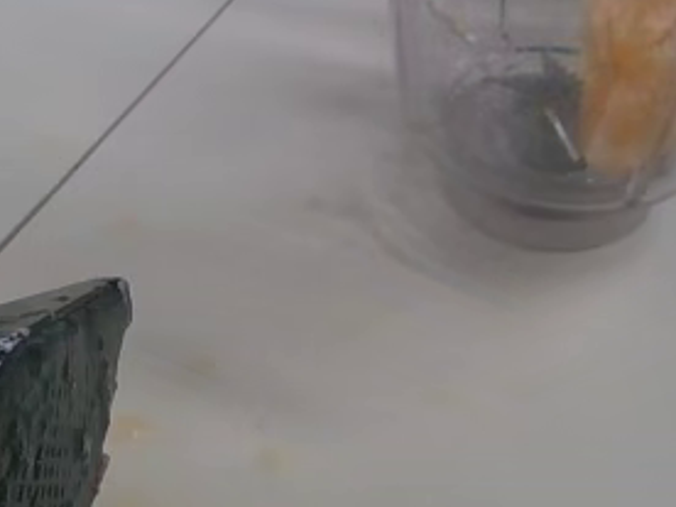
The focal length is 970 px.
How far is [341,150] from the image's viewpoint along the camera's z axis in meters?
0.331

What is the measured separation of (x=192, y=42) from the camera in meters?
0.378

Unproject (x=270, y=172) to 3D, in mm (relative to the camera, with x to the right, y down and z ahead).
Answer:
(-23, -27, 322)

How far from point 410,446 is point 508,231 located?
0.277ft

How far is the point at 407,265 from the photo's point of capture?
0.292 metres

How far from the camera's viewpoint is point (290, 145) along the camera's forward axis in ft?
1.092

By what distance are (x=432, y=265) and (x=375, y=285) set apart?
0.019m

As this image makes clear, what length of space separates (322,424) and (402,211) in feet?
0.285

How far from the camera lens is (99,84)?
35.5 centimetres

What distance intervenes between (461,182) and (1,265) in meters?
0.139

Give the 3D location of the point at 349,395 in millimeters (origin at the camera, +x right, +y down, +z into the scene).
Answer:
(3, 37, 256)

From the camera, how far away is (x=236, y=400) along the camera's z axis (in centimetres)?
25.4

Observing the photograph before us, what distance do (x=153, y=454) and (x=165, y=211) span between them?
92 mm

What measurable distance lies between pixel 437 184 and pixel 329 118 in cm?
5.0

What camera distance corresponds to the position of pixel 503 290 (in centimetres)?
28.5

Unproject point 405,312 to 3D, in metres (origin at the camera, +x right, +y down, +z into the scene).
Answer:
(0.019, 0.017, 0.278)

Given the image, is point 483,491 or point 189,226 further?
point 189,226

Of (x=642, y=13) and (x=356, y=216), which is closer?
(x=642, y=13)

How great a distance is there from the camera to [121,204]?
1.017 ft

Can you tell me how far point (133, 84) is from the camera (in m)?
0.355

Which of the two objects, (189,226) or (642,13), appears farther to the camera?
(189,226)
